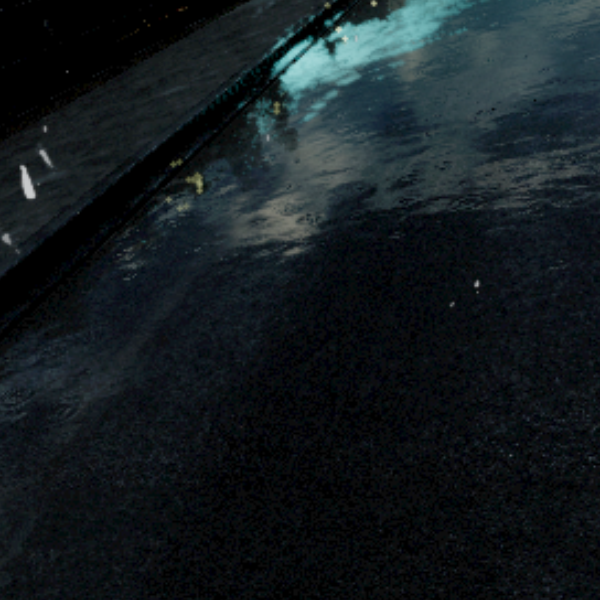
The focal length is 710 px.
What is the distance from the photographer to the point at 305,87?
40.6 ft

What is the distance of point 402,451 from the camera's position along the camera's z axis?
11.3ft

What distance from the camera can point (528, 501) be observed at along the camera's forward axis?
9.63 ft

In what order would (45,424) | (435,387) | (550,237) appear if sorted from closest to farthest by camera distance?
(435,387) < (45,424) < (550,237)

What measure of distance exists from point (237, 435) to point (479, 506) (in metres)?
1.50

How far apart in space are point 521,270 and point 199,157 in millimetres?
6290

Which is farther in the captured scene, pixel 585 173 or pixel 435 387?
pixel 585 173

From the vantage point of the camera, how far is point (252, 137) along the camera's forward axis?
1026cm

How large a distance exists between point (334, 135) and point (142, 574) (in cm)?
692

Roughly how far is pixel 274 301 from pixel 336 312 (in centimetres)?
62

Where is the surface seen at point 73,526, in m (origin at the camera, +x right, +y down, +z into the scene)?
(-1.20, 1.21, 3.60)

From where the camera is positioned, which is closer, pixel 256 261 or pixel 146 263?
pixel 256 261

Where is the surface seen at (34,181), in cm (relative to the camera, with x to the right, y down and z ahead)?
(-381, -162, 1044)

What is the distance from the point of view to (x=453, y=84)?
9706mm

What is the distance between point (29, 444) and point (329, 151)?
531 centimetres

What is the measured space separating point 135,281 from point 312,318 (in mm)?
2281

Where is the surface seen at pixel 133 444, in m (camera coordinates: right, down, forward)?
(-1.00, 0.88, 4.15)

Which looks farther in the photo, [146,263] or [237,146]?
[237,146]

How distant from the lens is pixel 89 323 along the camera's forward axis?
6.00 m

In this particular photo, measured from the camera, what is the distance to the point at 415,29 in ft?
46.7

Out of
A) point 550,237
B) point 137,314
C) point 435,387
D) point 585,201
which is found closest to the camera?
point 435,387

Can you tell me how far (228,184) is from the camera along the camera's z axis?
8.55 metres

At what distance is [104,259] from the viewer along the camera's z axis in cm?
738
